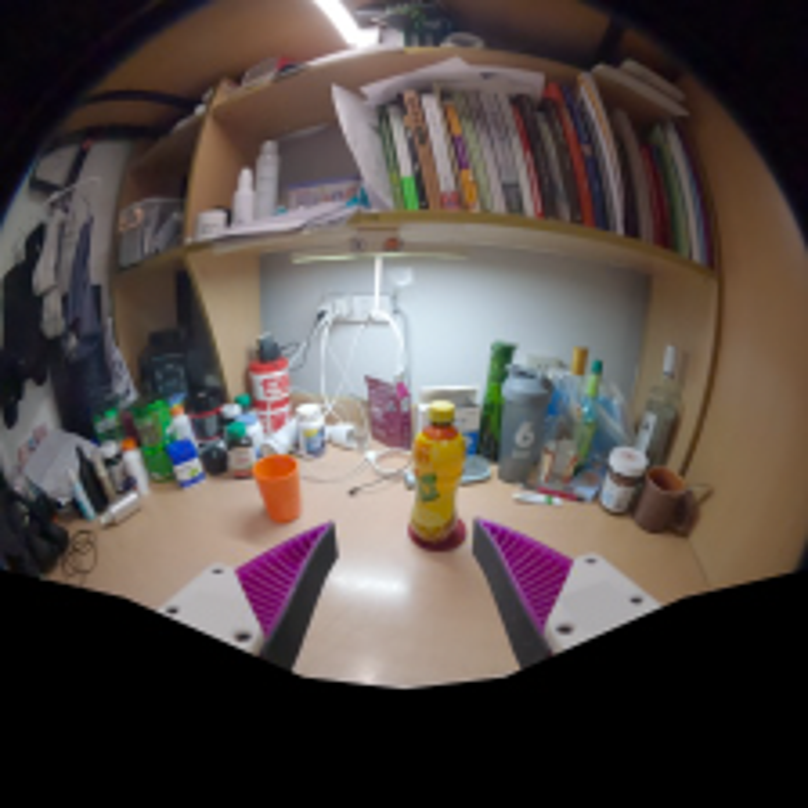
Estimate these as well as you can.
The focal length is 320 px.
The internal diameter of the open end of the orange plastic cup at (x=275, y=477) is 6.8cm.
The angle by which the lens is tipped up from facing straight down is 69 deg.
